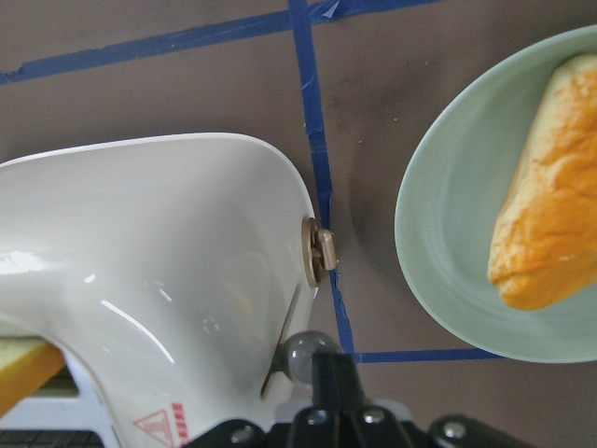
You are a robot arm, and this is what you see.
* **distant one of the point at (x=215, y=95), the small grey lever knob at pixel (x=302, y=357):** point at (x=215, y=95)
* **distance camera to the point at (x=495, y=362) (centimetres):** 31
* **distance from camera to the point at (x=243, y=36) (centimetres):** 24
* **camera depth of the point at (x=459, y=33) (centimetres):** 22
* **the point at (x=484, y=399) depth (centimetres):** 33
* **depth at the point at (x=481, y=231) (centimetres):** 26
